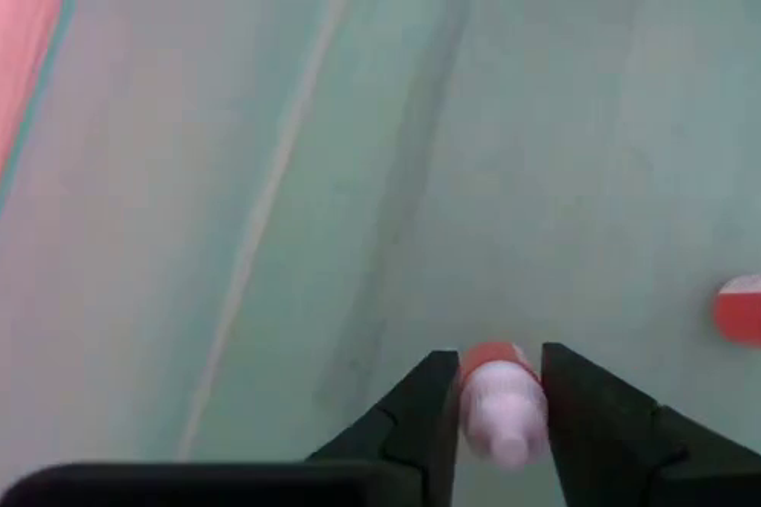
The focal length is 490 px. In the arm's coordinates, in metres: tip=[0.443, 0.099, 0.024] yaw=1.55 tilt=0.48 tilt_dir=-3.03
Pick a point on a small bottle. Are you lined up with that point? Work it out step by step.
Small bottle: at (500, 381)
Going straight down, the gripper lands at: (500, 362)
Gap right in the image ≈ 0.000 m
Gap up in the image ≈ -0.002 m
Image right, in the arm's axes = (cos(yaw), sin(yaw)) = (cos(1.55), sin(1.55)) = (0.021, 1.000)
Image up, in the arm's axes = (-sin(yaw), cos(yaw)) = (-1.000, 0.021)
Move = gap right × image right + gap up × image up = 0.000 × (0.021, 1.000) + (-0.002) × (-1.000, 0.021) = (0.002, 0.000) m
Goal = tip + move = (0.443, 0.099) + (0.002, 0.000) = (0.445, 0.099) m
Length of the move = √(0.002² + 0.000²) = 0.002 m
Lined up (within 0.02 m)? 0.002 < 0.02, so yes
